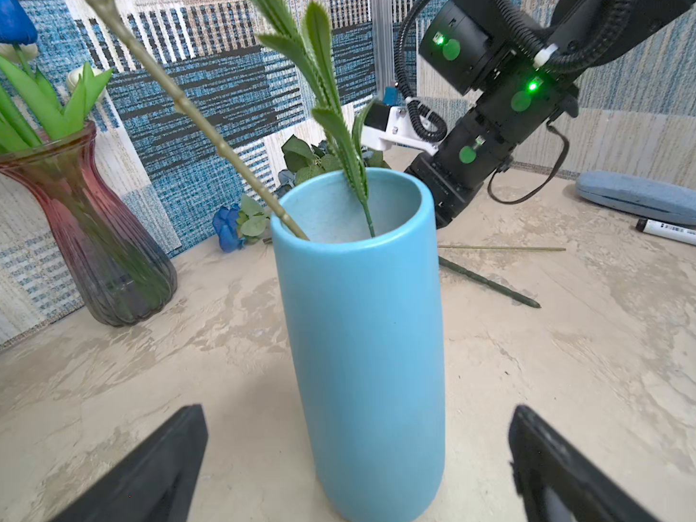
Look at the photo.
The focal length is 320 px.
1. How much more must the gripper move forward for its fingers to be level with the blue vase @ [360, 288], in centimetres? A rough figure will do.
4 centimetres
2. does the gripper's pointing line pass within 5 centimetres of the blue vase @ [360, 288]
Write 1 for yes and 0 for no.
1
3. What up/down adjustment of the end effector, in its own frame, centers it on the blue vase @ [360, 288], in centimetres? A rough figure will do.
2 centimetres up
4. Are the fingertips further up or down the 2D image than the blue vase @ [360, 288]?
down
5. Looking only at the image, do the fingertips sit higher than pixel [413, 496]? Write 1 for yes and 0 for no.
1
